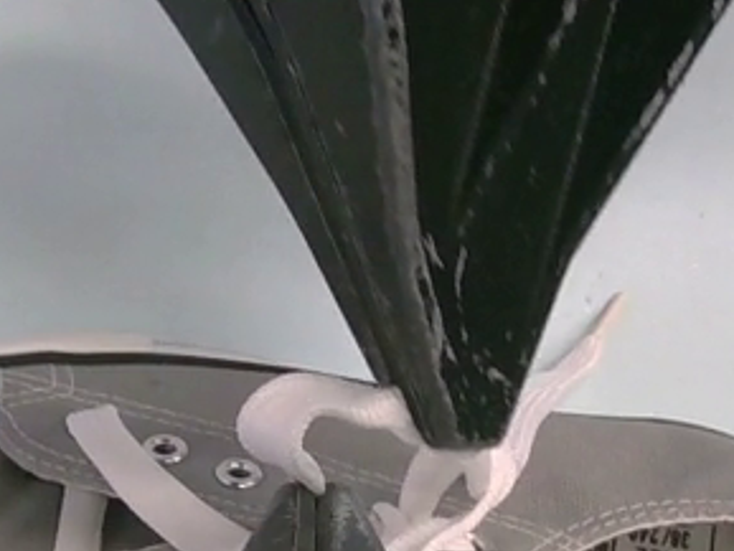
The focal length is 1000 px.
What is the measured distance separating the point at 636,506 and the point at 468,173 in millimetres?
112

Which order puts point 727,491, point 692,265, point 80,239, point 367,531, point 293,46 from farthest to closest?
point 692,265
point 80,239
point 727,491
point 367,531
point 293,46

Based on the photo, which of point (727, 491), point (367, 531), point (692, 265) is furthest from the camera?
point (692, 265)

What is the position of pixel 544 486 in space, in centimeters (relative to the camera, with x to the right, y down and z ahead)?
(3.7, 4.4, 20.6)

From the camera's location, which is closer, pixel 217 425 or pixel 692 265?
pixel 217 425

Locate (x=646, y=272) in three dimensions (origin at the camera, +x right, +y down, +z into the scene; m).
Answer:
(0.078, 0.000, 0.283)

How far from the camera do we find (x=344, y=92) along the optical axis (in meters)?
0.103

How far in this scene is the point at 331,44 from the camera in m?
0.099

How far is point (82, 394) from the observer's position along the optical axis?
21.3cm

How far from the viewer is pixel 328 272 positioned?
0.127 metres

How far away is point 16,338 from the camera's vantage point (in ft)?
0.825

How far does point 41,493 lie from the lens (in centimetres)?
20.0

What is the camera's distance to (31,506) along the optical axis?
19.9 cm

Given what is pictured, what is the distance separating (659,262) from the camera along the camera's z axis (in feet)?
0.935

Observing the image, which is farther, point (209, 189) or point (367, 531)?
point (209, 189)

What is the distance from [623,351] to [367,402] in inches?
6.12

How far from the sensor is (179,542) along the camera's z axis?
183 mm

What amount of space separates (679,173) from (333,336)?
11.2 centimetres

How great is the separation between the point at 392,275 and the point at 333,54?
0.028m

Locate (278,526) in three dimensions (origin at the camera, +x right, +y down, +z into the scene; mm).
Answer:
(-11, 32, 123)

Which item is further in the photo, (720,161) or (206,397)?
(720,161)

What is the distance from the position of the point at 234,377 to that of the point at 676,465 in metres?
0.101

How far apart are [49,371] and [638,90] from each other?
146mm
